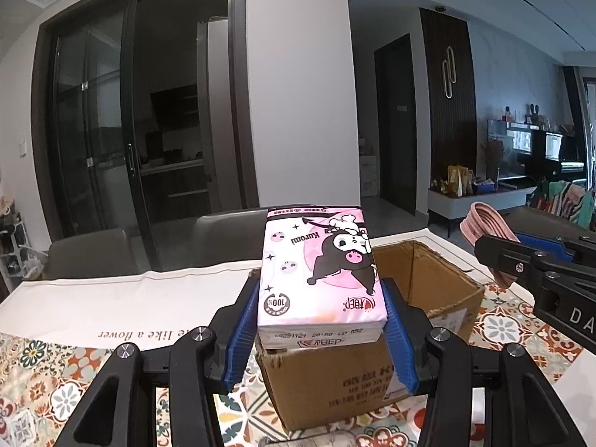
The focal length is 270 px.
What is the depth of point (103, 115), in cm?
113.9
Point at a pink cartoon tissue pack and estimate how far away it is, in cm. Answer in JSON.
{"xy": [319, 268], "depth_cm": 10.9}
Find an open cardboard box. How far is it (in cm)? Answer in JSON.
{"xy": [436, 289], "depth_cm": 31.9}
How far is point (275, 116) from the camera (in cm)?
132.1
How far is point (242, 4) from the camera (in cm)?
107.9
